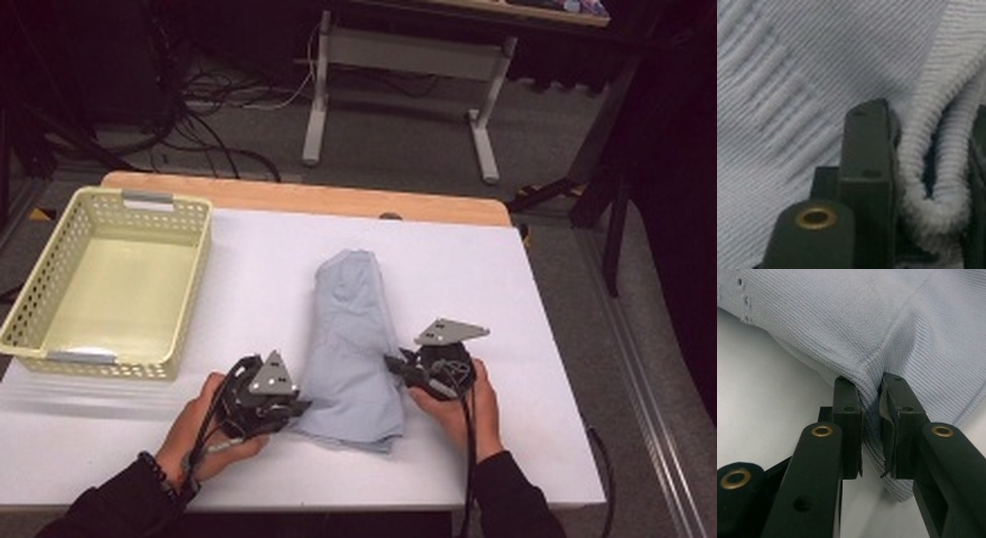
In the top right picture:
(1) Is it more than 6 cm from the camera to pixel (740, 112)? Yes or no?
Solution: yes
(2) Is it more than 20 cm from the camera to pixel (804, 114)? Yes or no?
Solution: no
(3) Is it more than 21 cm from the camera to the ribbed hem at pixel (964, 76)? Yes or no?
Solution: no
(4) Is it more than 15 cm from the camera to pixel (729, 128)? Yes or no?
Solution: no
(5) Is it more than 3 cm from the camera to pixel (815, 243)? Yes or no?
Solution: yes
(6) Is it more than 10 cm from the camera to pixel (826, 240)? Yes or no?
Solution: no
